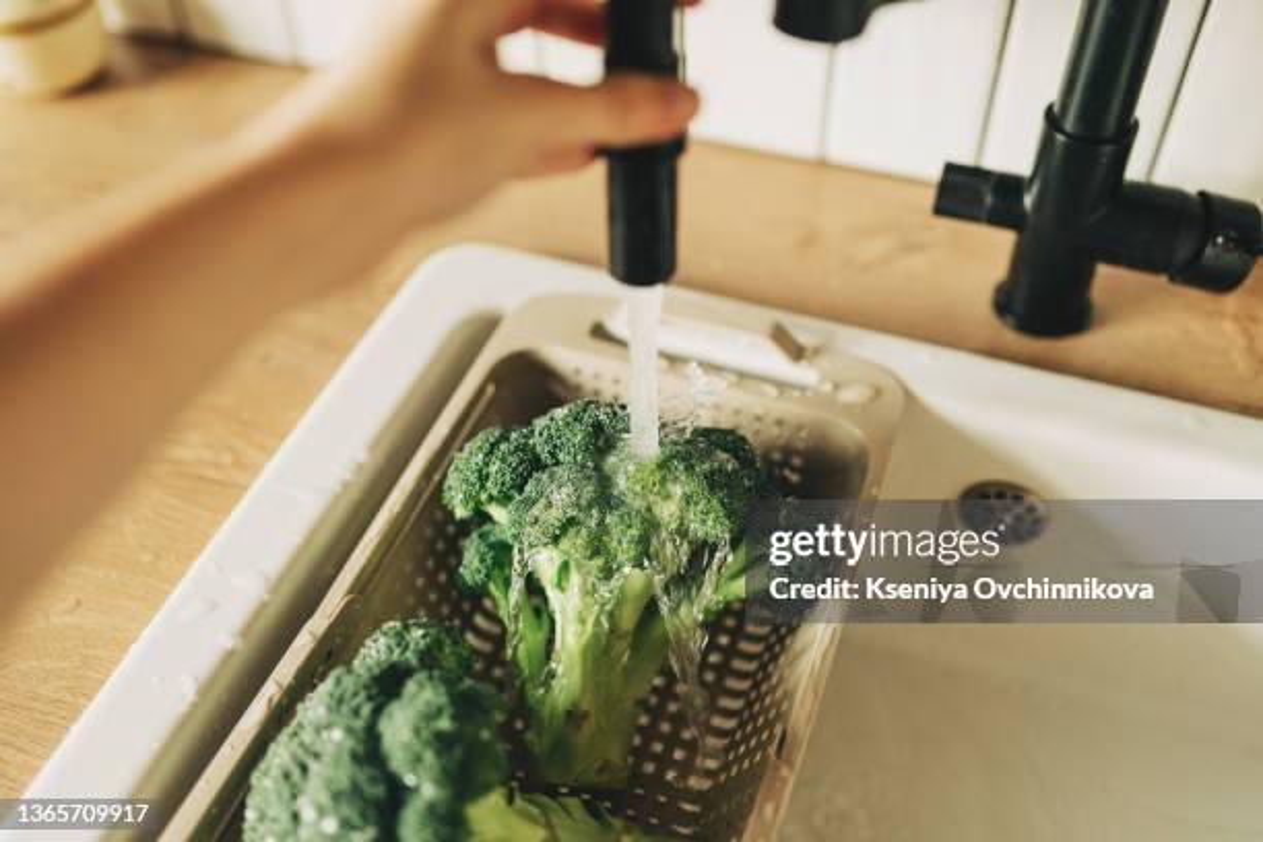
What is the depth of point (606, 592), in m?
0.703
